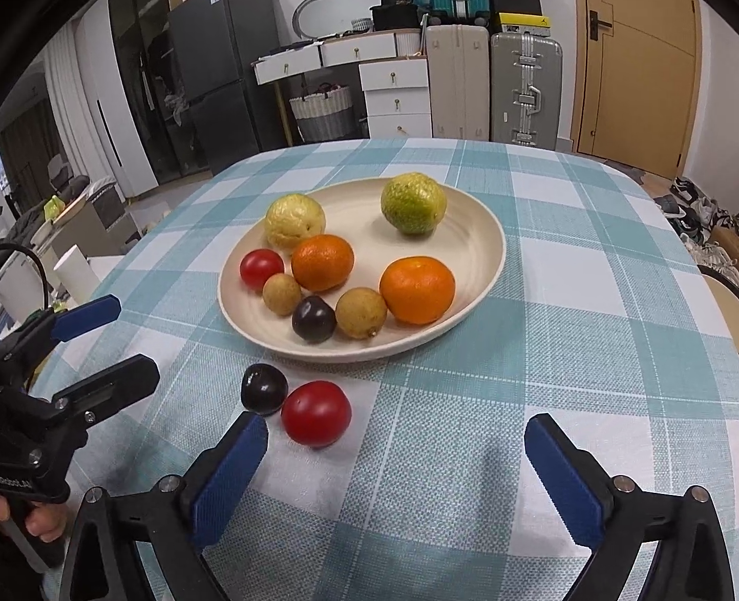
What's the distance to the tomato seen at [316, 413] from the camera position? 0.12m
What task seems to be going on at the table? Grippers seem to be being used to pick up small fruits and move them to or from a plate.
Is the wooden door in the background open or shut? Shut
Which sits closer to the camera, the point at [206, 97] or the point at [544, 112], in this frame? the point at [544, 112]
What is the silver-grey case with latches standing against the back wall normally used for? It is normally used for carrying clothes and belongings when travelling.
